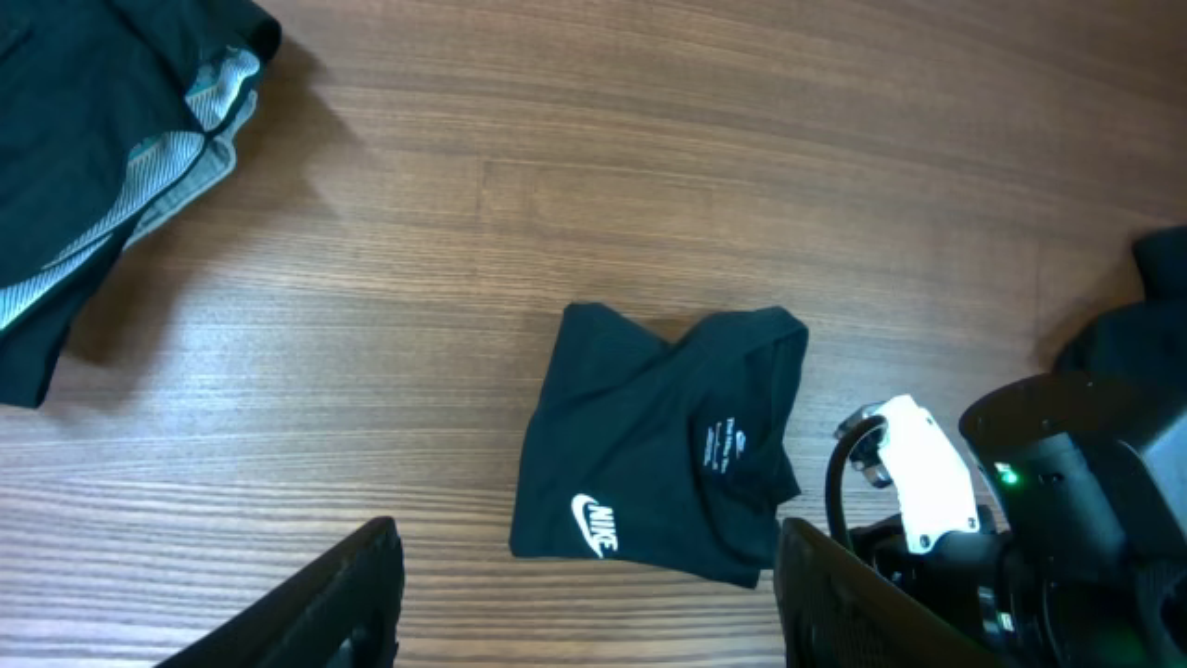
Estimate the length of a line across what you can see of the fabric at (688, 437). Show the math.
Real size ≈ 16.8 cm
Edges: (533, 417), (783, 450)
Size in the image = √((783 − 533)² + (450 − 417)²) = 252 px
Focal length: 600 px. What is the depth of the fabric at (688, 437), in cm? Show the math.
Depth = focal length × real size ÷ size in the image = 600 × 16.8 ÷ 252 = 40.0 cm
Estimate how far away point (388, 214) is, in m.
0.395
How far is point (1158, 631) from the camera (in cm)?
20.1
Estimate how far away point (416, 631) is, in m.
0.372
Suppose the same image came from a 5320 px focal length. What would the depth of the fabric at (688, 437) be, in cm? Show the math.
Depth = focal length × real size ÷ size in the image = 5320 × 16.8 ÷ 252 = 354.7 cm
